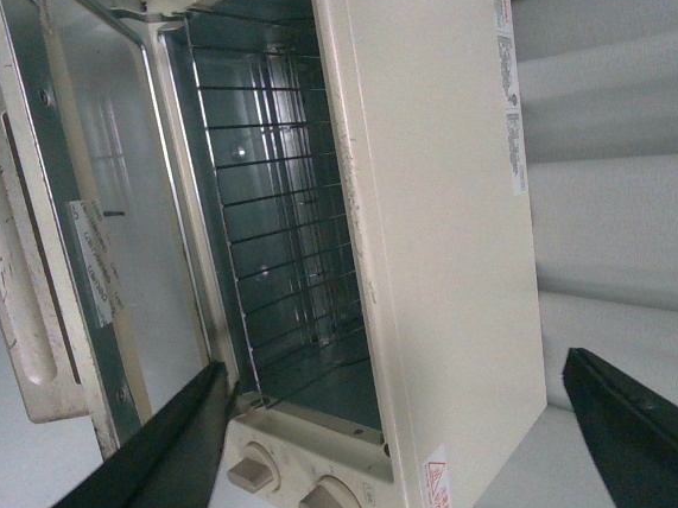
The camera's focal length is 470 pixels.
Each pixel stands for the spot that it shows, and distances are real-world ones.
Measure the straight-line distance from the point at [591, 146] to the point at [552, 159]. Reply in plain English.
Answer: ~1.1 inches
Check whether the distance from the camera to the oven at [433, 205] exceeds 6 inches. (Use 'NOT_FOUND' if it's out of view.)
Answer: yes
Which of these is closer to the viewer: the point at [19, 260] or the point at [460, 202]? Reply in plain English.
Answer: The point at [19, 260] is closer.
